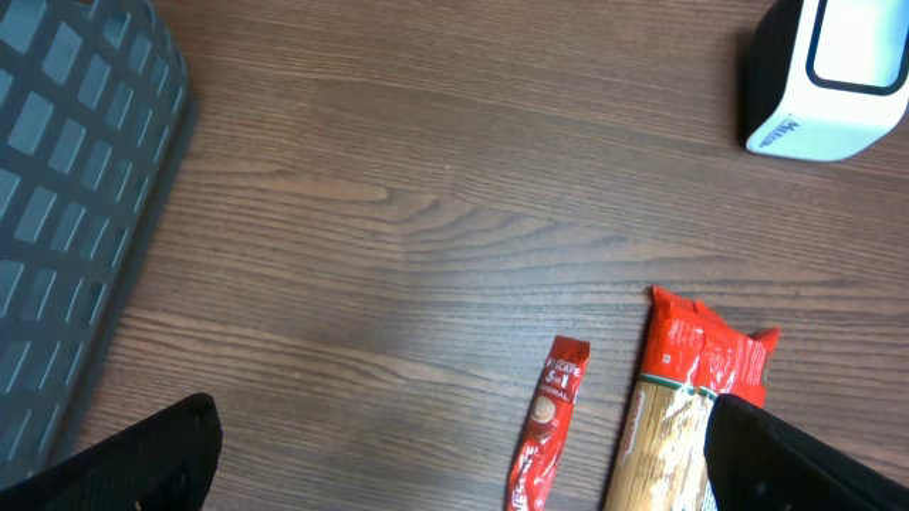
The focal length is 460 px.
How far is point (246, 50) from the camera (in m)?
0.374
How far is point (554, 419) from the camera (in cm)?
30.6
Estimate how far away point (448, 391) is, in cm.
32.4
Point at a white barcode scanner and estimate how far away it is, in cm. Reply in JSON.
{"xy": [828, 63], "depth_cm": 32.0}
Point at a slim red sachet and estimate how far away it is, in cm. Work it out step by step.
Location: (531, 476)
Opposite edges: (528, 420), (567, 432)
Size in the image = sqrt((567 - 528)**2 + (432 - 420)**2) = 41 px
Actual size ~ 2.7 cm
Depth = focal length * actual size / size in the image = 460 * 2.7 / 41 = 30.3 cm
